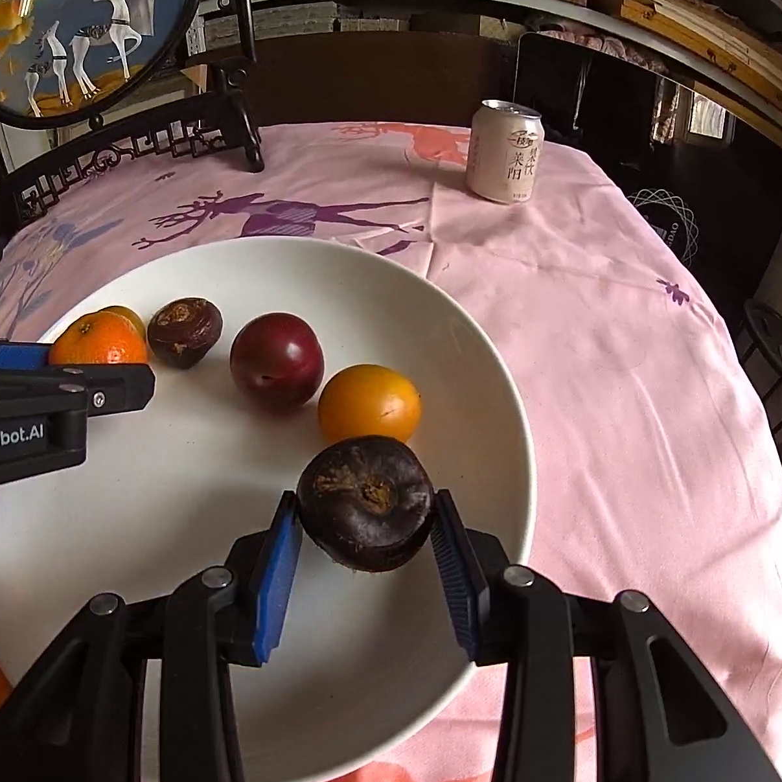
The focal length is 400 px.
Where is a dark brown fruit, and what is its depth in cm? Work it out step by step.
Location: (365, 494)
Opposite edges: (320, 453), (416, 550)
Apparent span = sqrt((416 - 320)^2 + (550 - 453)^2) = 136 px
Actual span: about 4.0 cm
Distance from the camera = focal length * actual span / apparent span = 400 * 4.0 / 136 = 11.8 cm
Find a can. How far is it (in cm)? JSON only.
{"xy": [505, 143], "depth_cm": 26.5}
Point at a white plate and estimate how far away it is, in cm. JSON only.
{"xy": [174, 479], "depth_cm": 15.3}
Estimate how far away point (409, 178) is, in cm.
33.3
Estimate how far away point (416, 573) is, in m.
0.127
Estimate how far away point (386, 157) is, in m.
0.372
